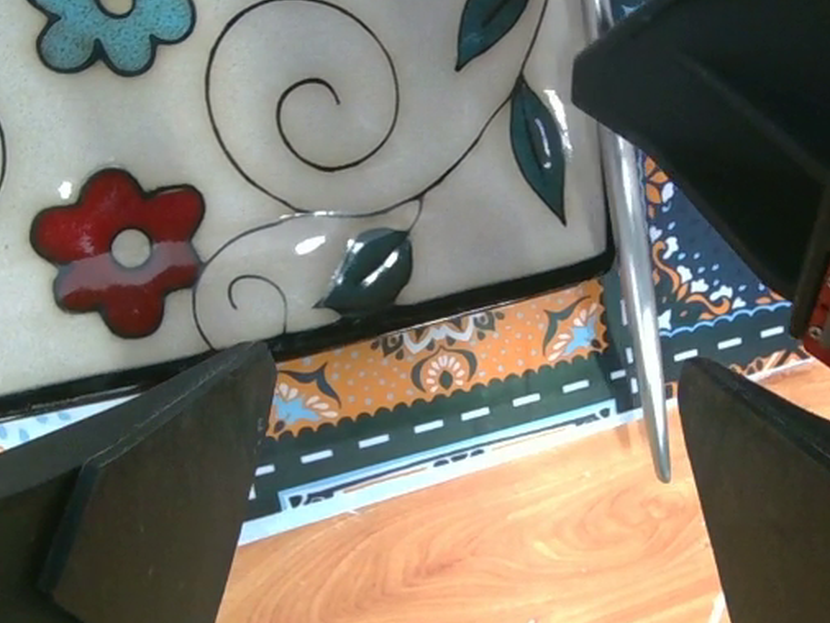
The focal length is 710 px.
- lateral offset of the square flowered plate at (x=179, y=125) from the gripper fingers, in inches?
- Left: 3 inches.
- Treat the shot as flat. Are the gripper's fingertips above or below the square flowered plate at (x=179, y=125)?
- Below.
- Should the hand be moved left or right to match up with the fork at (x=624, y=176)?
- Right.
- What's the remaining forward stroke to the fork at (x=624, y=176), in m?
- Around 0.07 metres.
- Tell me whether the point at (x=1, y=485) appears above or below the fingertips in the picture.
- Below.
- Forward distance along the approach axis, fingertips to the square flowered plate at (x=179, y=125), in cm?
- Around 5 centimetres.
